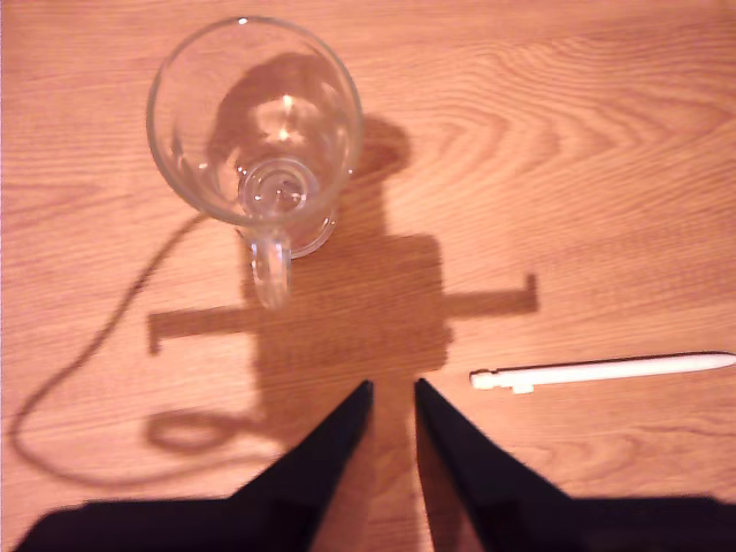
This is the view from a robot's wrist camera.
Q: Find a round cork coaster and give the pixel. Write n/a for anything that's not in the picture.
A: n/a
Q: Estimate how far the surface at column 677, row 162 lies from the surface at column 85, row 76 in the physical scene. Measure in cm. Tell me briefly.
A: Around 31.1cm.
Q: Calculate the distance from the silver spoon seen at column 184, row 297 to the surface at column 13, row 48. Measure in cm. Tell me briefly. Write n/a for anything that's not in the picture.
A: n/a
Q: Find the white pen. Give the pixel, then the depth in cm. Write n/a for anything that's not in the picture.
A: column 605, row 370, 27.0cm
